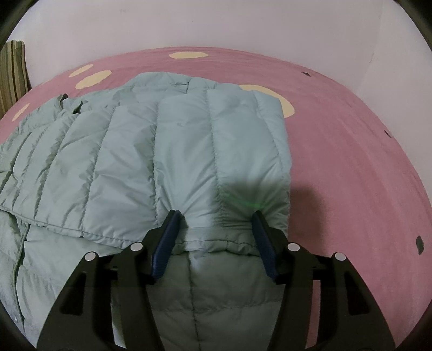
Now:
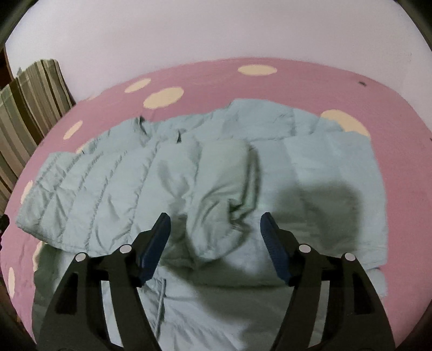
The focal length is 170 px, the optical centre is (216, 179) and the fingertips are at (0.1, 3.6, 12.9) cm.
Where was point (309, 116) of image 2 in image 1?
[208, 83]
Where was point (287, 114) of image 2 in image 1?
[183, 82]
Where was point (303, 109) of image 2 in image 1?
[209, 79]
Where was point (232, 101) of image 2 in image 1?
[137, 75]
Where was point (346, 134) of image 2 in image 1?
[241, 91]
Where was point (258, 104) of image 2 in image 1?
[159, 75]
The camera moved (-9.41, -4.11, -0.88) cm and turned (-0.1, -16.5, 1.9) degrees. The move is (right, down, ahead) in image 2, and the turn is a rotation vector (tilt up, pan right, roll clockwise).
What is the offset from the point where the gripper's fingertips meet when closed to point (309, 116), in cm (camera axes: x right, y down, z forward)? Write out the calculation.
Match in image 1: (208, 83)
Lens distortion: too large to triangulate
Depth by eye ~ 21.3 cm
Right of the camera ~ 13.9 cm
Down from the camera ~ -9.4 cm
From the fingertips = (right, down, depth) - fingertips = (13.9, -9.4, 21.3) - (0.1, 3.6, 12.9) = (13.8, -13.0, 8.4) cm
If I closed now, would that point be between the fingertips? no
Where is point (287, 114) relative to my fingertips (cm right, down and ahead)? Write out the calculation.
Match in image 1: (183, 82)
Lens distortion: too large to triangulate
Depth by eye ~ 22.0 cm
Right of the camera ~ 10.3 cm
Down from the camera ~ -9.5 cm
From the fingertips = (right, down, depth) - fingertips = (10.3, -9.5, 22.0) - (0.1, 3.6, 12.9) = (10.2, -13.1, 9.1) cm
If I closed now, would that point be between the fingertips? no
